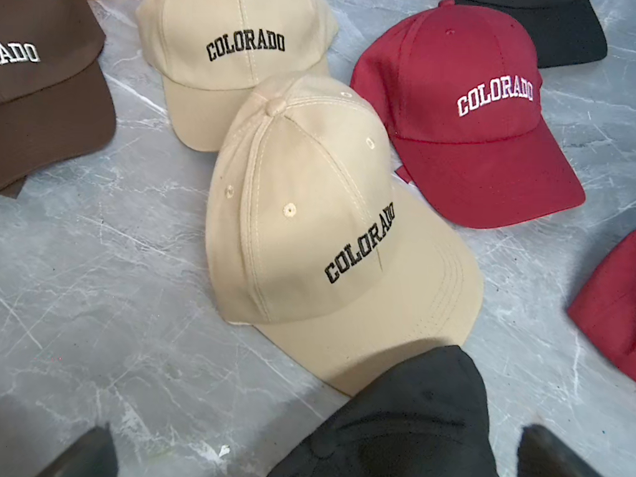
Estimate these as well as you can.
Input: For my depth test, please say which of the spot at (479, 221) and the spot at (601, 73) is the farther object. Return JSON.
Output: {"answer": "spot at (601, 73)"}
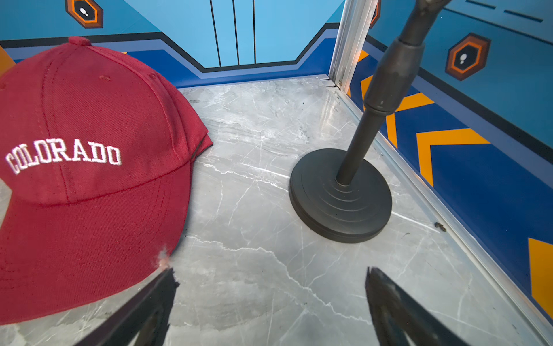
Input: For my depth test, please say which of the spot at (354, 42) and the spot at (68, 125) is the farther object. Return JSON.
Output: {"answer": "spot at (354, 42)"}
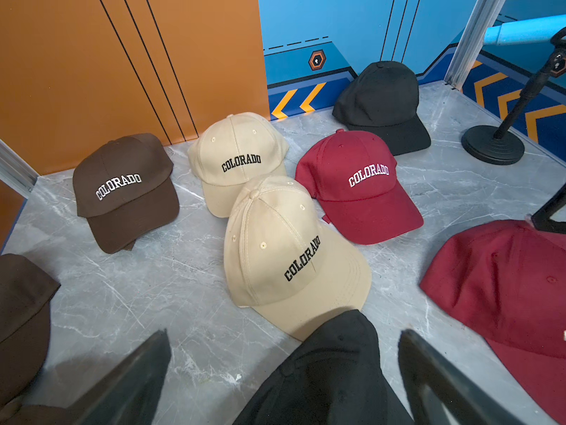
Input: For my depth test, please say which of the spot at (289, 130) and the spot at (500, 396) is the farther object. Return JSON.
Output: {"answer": "spot at (289, 130)"}
